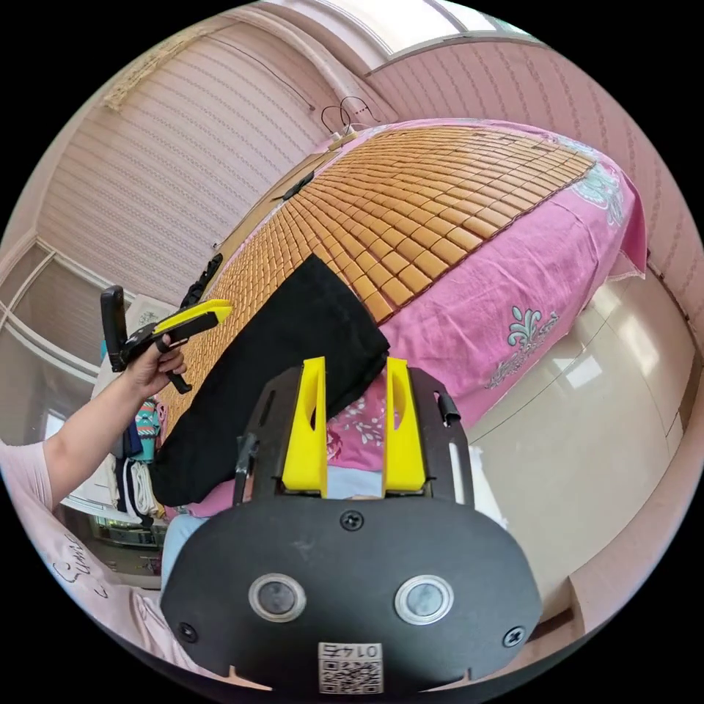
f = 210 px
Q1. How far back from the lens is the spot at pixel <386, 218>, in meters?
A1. I'd say 0.291 meters.

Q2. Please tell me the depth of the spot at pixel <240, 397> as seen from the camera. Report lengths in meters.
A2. Maybe 0.330 meters.

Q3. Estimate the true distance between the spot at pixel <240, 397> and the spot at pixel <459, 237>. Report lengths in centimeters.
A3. I get 41.3 centimeters.

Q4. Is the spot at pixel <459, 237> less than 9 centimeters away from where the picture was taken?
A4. no

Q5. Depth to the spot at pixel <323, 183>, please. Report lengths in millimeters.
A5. It's roughly 585 millimeters from the lens.

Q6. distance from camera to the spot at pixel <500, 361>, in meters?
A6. It's about 0.186 meters away.

